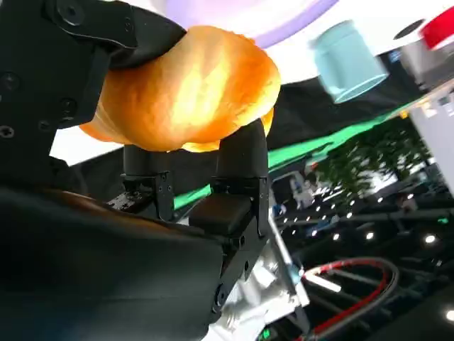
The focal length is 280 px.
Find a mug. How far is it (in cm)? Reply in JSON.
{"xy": [349, 67], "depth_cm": 38.5}
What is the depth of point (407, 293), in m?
3.505
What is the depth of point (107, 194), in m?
0.742
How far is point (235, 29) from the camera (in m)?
0.287
